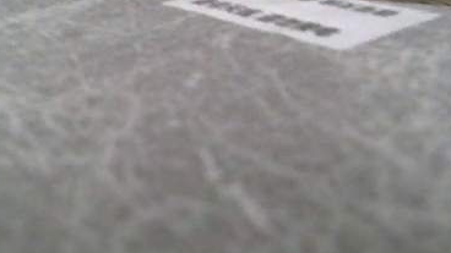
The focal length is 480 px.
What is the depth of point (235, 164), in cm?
2.6
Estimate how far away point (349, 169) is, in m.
0.026
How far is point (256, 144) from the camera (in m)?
0.028
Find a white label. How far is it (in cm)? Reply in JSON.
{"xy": [333, 23], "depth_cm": 5.1}
